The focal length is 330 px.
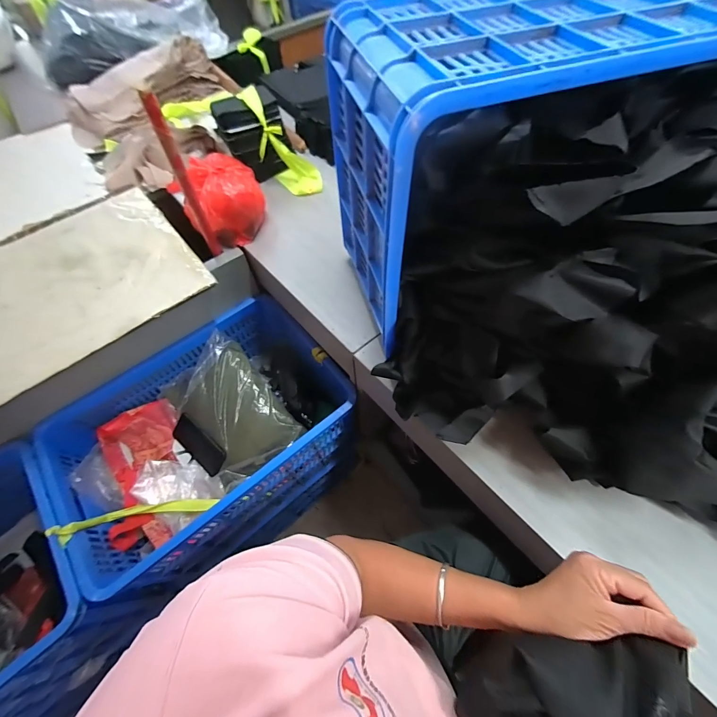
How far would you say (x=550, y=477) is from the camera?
19.97 inches

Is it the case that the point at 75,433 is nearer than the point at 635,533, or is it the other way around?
the point at 635,533

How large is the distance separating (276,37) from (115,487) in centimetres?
154.2

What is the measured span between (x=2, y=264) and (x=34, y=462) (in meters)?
0.446

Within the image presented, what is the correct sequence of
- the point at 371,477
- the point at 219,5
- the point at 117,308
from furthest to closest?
the point at 219,5, the point at 371,477, the point at 117,308

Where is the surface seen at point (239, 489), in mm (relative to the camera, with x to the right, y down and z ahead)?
(-229, 250, 641)

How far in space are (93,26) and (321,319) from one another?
143.5 centimetres

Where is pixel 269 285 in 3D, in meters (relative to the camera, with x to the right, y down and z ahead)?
(-0.212, -0.175, 0.799)

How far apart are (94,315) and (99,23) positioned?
4.110 feet

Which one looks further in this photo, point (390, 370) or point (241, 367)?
point (241, 367)

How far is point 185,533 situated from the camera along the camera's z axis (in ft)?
1.976

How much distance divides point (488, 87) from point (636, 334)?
28.7 centimetres

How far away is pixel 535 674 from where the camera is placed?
0.929 feet

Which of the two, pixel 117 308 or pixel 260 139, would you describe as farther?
pixel 260 139

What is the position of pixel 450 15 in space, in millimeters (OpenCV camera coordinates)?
(107, -399, 388)

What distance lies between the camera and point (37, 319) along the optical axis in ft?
2.296

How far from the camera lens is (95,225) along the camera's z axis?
2.687 ft

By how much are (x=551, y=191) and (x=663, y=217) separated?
13.9 cm

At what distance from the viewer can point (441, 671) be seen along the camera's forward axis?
1.367ft

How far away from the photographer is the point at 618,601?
0.317 metres

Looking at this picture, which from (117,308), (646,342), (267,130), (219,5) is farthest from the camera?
(219,5)

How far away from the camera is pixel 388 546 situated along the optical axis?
0.414 m

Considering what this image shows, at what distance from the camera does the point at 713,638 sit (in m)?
0.412
